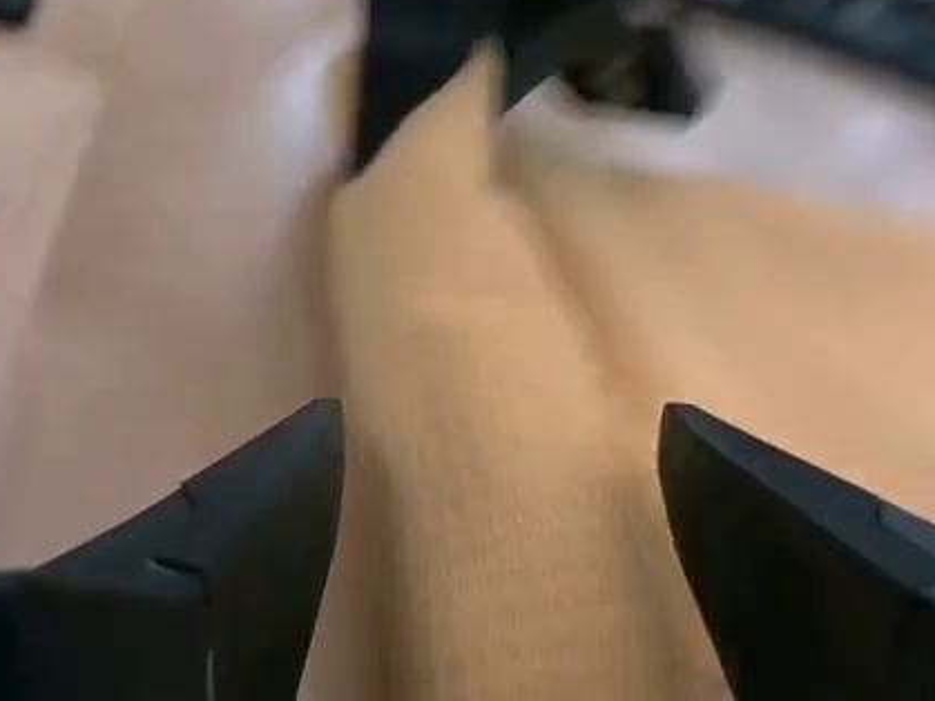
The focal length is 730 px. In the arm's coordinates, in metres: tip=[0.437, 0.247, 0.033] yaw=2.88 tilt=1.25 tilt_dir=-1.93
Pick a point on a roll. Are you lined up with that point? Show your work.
Roll: at (458, 458)
Spot straight below the gripper: (467, 497)
Error right in the image ≈ -0.002 m
Error up in the image ≈ 0.007 m
Image right, in the arm's axes = (cos(yaw), sin(yaw)) = (cos(2.88), sin(2.88)) = (-0.966, 0.259)
Image up, in the arm's axes = (-sin(yaw), cos(yaw)) = (-0.259, -0.966)
Move = error right × image right + error up × image up = -0.002 × (-0.966, 0.259) + 0.007 × (-0.259, -0.966) = (0.000, -0.007) m
New position = tip + move = (0.437, 0.247) + (0.000, -0.007) = (0.437, 0.240) m
Length of the move = √(0.000² + (-0.007)²) = 0.007 m
Lined up (within 0.02 m)? 0.007 < 0.02, so yes
